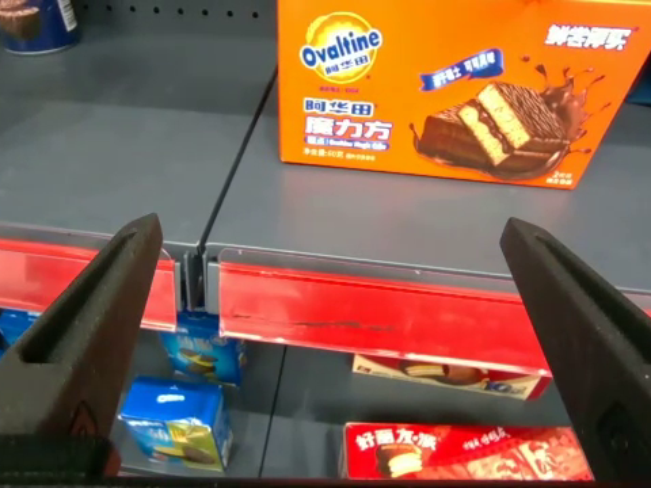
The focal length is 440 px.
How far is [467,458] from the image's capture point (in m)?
0.484

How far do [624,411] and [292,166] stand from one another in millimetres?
241

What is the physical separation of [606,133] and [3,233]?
0.411m

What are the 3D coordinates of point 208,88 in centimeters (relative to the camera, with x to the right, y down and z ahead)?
(-9.8, -13.0, 36.5)

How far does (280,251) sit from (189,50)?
0.933 ft

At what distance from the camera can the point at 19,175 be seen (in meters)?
0.272

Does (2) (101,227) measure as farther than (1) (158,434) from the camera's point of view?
No

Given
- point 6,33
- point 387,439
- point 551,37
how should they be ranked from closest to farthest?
point 551,37, point 6,33, point 387,439

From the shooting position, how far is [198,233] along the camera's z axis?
0.241m

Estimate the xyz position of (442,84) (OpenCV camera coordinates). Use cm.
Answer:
(6.5, -8.9, 25.1)

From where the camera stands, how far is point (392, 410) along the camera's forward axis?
0.642 meters

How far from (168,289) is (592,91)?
24.9cm

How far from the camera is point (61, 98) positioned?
344mm

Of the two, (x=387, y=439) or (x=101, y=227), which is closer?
(x=101, y=227)

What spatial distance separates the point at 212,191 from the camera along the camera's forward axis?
0.270 metres

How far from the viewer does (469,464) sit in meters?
0.481

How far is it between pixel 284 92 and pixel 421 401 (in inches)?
20.84

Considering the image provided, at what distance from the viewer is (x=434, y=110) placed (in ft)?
0.857

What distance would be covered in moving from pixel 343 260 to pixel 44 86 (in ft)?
1.014

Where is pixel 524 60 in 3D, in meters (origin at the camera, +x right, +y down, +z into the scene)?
(0.104, -0.097, 0.237)

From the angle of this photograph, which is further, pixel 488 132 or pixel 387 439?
pixel 387 439

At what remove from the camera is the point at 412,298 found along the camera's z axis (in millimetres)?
229

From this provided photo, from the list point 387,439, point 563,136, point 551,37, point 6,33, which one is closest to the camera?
point 551,37
